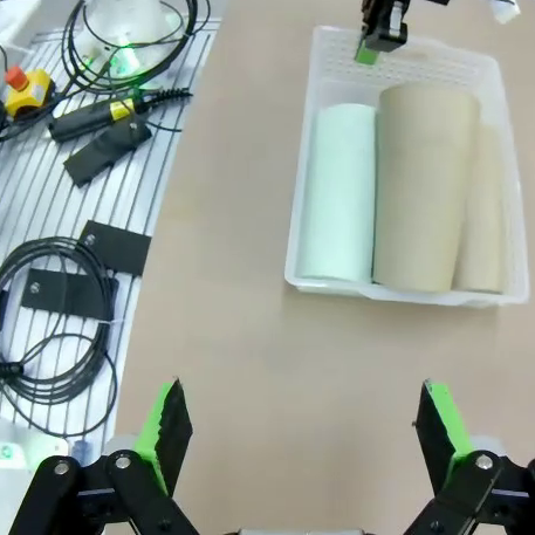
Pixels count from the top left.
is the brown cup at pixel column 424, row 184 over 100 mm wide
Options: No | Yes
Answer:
No
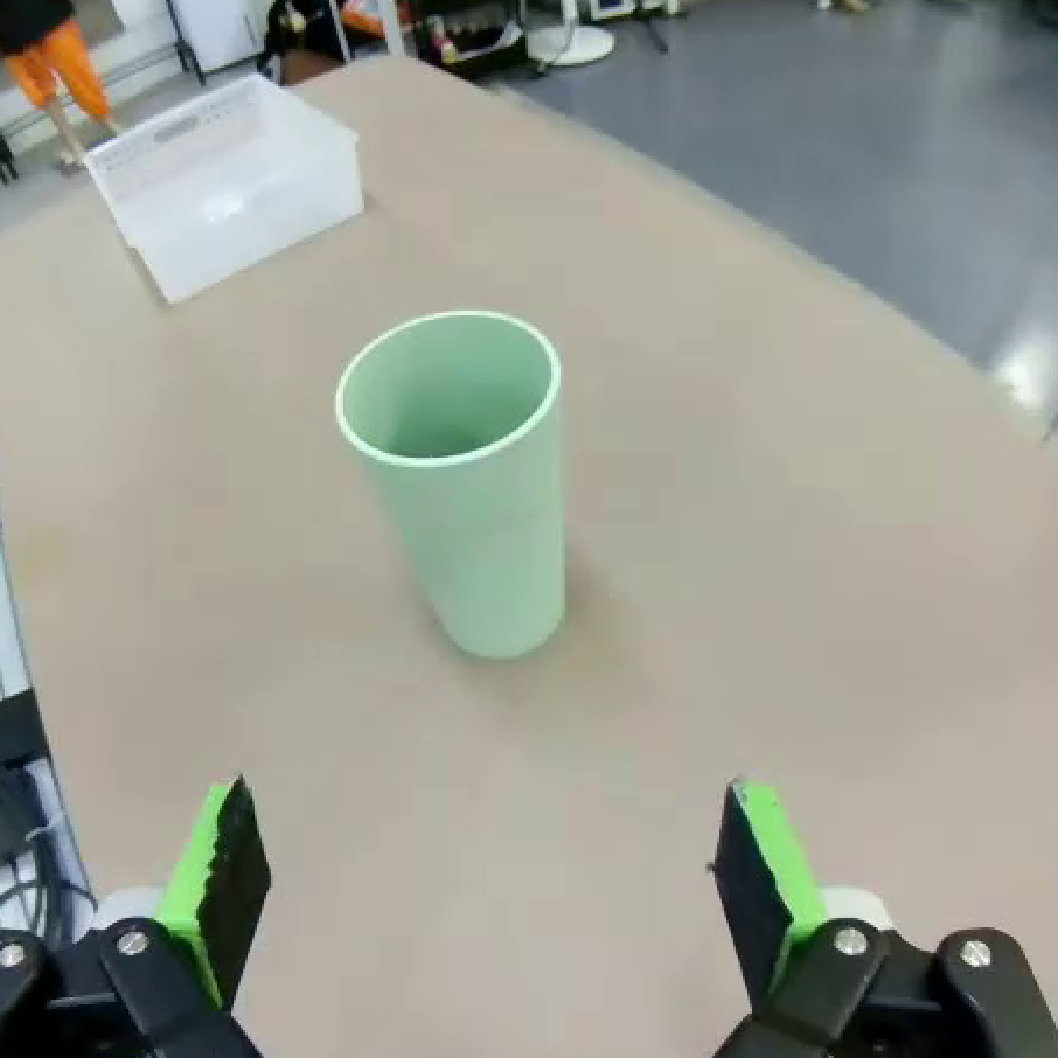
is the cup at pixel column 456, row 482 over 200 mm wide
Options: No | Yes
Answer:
No
